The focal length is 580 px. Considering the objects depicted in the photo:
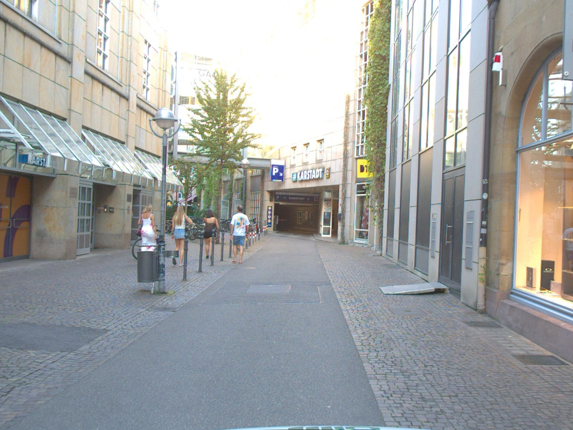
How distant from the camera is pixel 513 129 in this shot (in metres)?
8.82

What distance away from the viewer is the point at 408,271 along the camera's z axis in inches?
622

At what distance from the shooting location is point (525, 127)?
28.7 feet

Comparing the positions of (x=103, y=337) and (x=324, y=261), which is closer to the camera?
(x=103, y=337)

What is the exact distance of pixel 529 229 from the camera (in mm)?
8957

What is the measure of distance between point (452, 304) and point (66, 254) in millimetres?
11428

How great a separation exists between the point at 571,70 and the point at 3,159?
40.7ft

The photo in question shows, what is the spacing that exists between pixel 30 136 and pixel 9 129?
110cm

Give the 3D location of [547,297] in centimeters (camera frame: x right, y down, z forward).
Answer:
(352, 106, 771)

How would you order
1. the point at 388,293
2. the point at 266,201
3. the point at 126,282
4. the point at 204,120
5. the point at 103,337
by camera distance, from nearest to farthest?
the point at 103,337 < the point at 388,293 < the point at 126,282 < the point at 204,120 < the point at 266,201

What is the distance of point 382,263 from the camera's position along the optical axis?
1817 centimetres

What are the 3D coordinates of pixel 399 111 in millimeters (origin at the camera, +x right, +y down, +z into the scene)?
(3808, -3312, 19267)

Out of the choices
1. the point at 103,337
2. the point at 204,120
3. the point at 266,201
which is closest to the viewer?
the point at 103,337

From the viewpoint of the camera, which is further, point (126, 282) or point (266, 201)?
point (266, 201)

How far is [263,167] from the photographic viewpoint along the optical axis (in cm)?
4582

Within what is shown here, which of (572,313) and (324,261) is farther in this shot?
(324,261)

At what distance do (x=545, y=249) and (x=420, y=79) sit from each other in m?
8.02

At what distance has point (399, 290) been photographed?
11695 millimetres

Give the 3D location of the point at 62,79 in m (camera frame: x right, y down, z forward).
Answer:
(-6.22, -3.58, 16.26)

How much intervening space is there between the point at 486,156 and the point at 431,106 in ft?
17.2

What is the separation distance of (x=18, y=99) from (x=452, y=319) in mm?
11178

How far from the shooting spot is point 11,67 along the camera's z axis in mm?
13482

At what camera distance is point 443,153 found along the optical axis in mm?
12686
